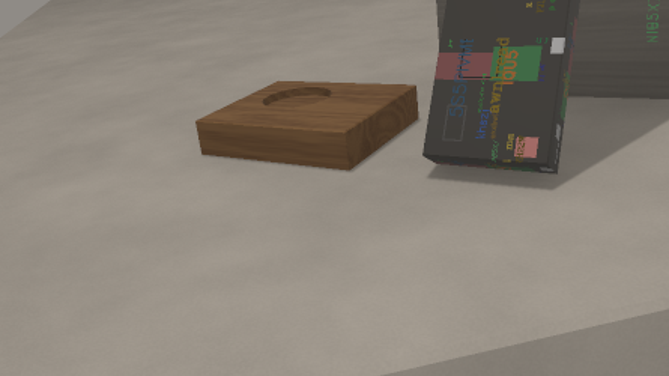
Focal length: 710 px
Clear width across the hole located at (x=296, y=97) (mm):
32
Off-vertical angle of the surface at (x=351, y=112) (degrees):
90
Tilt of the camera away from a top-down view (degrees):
67
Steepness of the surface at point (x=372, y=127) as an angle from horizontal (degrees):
90
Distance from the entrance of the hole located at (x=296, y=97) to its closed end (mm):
4
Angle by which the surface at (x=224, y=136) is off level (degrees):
90
